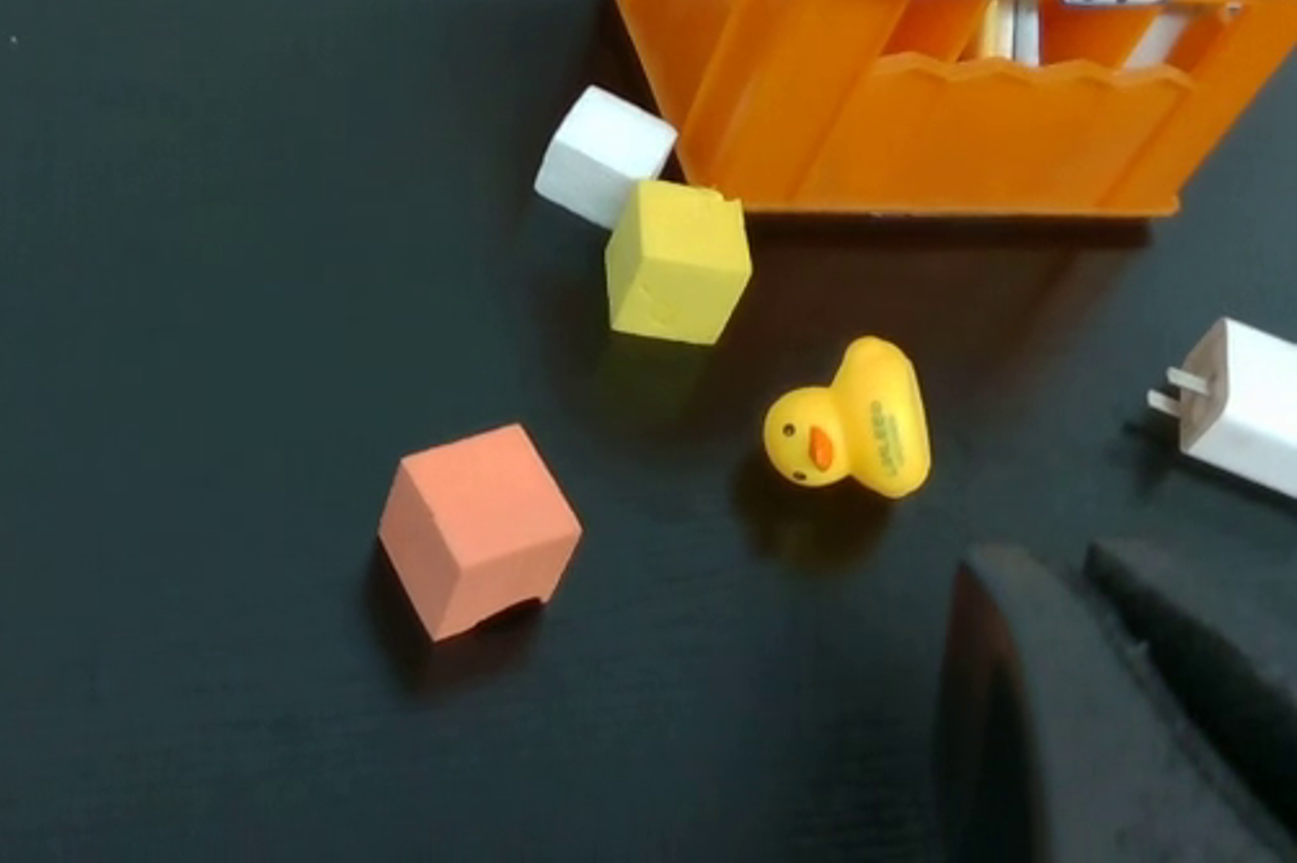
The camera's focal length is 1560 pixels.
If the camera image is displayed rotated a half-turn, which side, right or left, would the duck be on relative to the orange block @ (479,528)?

left

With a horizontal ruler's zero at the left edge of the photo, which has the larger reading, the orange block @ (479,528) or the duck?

the duck

